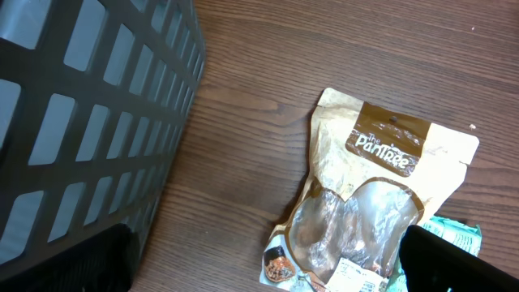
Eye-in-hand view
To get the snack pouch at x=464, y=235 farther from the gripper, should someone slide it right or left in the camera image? Right
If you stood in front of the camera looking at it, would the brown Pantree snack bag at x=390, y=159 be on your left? Yes
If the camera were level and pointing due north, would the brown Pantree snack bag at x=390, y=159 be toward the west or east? East
